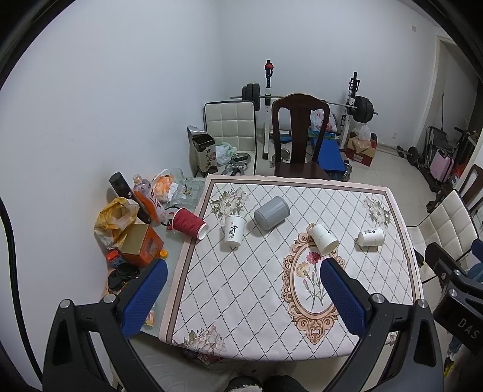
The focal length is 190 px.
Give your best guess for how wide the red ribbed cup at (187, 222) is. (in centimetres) 7.2 cm
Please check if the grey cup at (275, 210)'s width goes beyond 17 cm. no
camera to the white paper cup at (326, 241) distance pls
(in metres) 0.520 m
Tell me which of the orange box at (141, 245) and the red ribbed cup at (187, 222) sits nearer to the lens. the orange box
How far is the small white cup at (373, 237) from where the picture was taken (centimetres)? 51.5 cm
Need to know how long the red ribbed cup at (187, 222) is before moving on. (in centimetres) 12.7 cm
